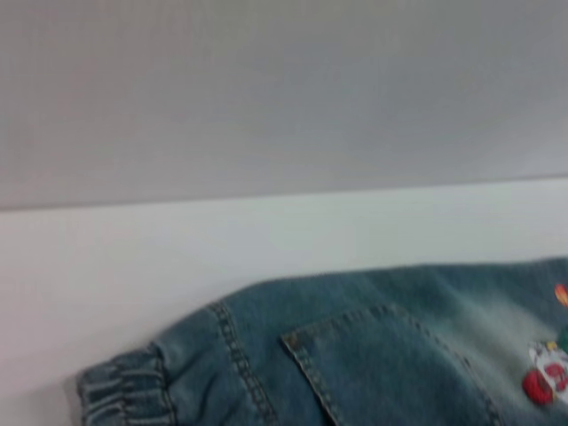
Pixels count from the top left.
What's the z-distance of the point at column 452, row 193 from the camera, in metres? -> It's roughly 0.548 metres from the lens.
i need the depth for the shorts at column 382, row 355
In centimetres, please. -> 35.7 centimetres from the camera.
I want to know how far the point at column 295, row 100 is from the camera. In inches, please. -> Roughly 14.9 inches.
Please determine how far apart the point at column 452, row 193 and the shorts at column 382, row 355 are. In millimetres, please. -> My estimate is 247 millimetres.
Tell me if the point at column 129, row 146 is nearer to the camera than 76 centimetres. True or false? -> True
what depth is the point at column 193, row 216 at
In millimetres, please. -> That's 385 millimetres.
